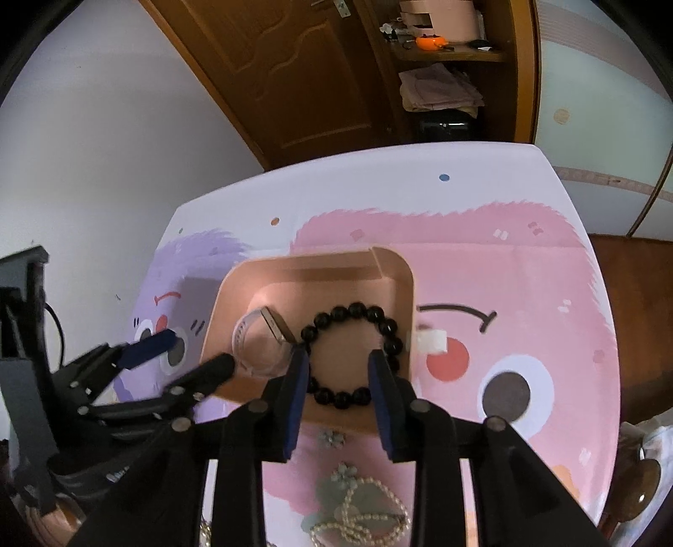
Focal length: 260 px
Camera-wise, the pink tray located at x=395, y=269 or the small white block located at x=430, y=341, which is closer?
The small white block.
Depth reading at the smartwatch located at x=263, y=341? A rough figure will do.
24 centimeters.
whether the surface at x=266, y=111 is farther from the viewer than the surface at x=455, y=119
Yes.
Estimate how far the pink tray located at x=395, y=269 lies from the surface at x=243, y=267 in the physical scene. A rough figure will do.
14 centimeters.
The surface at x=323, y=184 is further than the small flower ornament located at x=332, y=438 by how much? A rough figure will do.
14 centimeters.
